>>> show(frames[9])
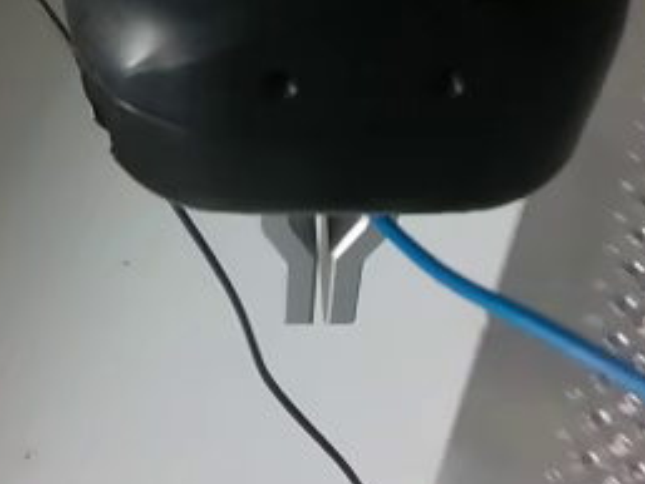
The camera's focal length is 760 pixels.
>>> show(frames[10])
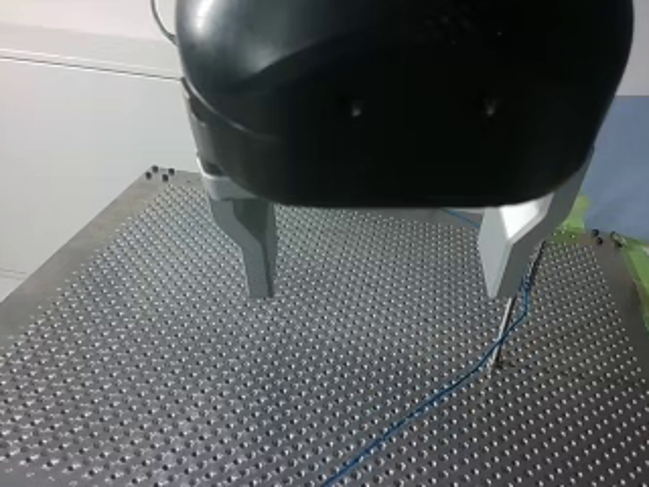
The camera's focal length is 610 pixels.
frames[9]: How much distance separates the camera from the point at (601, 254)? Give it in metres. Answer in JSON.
{"result_m": 0.40}
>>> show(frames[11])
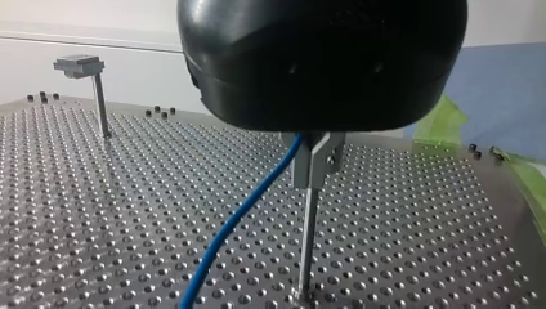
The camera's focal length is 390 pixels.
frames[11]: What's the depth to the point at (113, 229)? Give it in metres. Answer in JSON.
{"result_m": 0.36}
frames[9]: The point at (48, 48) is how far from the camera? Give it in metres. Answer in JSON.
{"result_m": 2.01}
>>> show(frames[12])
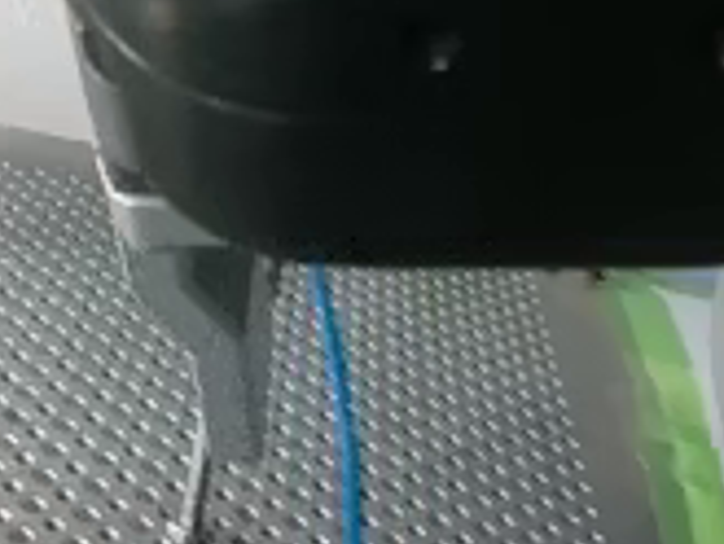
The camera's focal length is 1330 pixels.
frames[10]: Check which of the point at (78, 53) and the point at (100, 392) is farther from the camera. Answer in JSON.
{"result": "point at (78, 53)"}
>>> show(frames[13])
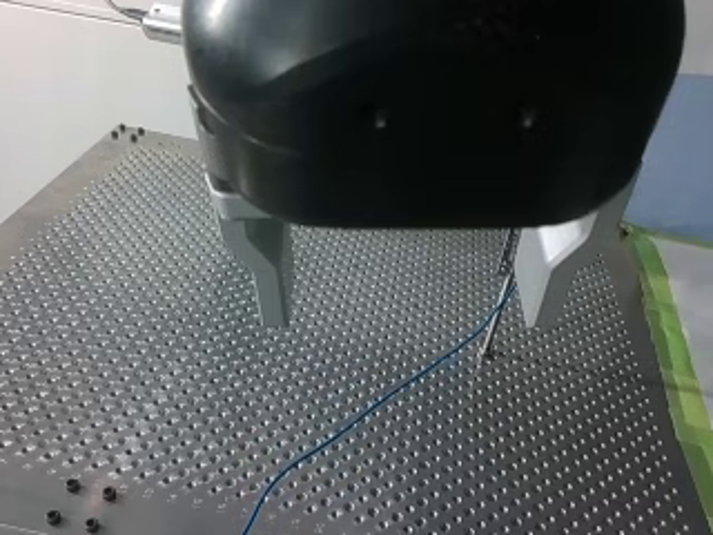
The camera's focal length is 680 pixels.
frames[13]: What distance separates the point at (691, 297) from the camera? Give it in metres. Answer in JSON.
{"result_m": 0.91}
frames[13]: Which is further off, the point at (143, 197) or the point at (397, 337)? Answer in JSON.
{"result": "point at (143, 197)"}
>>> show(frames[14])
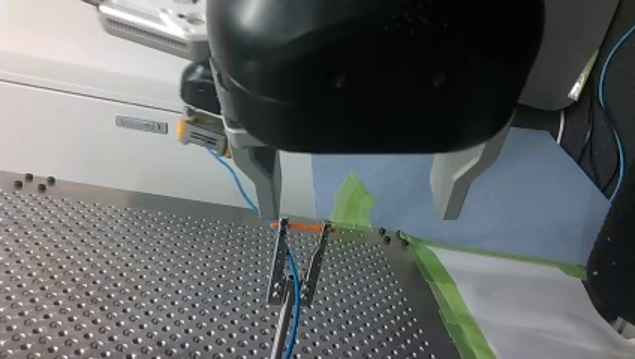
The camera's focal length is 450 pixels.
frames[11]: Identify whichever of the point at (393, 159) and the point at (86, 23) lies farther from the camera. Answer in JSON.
{"result": "point at (86, 23)"}
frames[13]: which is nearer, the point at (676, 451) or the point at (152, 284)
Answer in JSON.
{"result": "point at (676, 451)"}
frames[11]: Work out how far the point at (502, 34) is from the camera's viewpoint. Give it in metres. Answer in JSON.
{"result_m": 1.04}
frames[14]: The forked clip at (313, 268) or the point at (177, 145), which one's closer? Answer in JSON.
{"result": "forked clip at (313, 268)"}
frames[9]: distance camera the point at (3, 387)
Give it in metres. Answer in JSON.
{"result_m": 1.41}
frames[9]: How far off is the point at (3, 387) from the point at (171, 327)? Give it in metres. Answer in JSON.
{"result_m": 0.37}
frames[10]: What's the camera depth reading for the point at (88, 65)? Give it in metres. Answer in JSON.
{"result_m": 1.55}
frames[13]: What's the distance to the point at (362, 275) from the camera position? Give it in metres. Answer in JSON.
{"result_m": 0.84}
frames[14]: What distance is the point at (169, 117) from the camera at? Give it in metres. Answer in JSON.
{"result_m": 1.09}
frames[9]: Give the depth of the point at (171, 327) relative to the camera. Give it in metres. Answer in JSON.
{"result_m": 1.33}
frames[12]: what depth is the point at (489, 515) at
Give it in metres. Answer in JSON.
{"result_m": 0.56}
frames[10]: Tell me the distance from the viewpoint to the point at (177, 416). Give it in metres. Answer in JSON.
{"result_m": 0.61}
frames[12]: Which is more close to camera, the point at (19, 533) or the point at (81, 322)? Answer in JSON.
{"result": "point at (19, 533)"}
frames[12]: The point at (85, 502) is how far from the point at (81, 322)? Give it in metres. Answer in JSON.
{"result_m": 0.15}
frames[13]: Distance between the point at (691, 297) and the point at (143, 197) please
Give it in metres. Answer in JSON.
{"result_m": 0.75}
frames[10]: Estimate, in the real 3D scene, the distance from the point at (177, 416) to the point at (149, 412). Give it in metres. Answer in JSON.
{"result_m": 0.03}
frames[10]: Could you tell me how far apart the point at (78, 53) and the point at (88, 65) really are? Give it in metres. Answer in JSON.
{"result_m": 0.06}
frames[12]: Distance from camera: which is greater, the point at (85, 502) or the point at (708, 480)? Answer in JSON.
{"result": "point at (708, 480)"}
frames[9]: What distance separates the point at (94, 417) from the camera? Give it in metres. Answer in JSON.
{"result_m": 1.29}
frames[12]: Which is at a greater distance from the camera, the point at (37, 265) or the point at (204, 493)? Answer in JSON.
{"result": "point at (37, 265)"}
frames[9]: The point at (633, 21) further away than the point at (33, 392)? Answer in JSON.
{"result": false}
